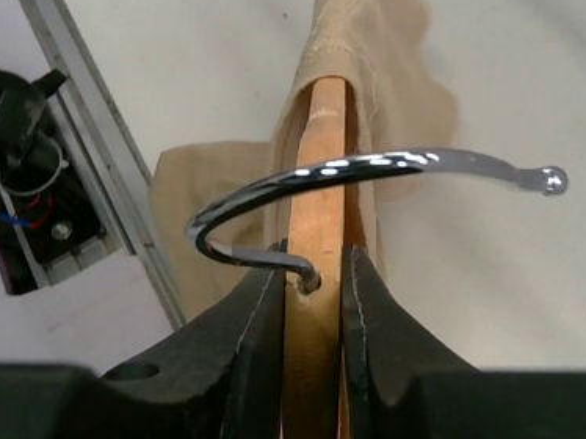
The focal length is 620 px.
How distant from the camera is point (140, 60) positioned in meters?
0.684

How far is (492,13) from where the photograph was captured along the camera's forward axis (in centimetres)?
64.1

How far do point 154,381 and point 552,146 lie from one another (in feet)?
1.898

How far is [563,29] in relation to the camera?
62.1 cm

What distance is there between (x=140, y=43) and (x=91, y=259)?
0.825 feet

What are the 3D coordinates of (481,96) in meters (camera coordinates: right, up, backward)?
(0.193, 0.126, -0.607)

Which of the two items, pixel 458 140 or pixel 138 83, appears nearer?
pixel 458 140

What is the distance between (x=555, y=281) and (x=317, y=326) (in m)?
0.470

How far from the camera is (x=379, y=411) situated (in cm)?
4.3

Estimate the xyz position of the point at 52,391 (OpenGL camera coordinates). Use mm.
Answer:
(-13, -10, -36)

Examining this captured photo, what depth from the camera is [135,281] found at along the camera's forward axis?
0.590 m

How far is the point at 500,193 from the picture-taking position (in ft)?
1.861

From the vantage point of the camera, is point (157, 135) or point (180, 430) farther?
point (157, 135)

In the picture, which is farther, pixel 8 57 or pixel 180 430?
pixel 8 57

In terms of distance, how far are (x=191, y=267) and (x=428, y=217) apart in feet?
0.741

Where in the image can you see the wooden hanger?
(321, 124)

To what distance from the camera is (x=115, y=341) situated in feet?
1.878

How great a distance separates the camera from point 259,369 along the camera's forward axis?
0.298ft
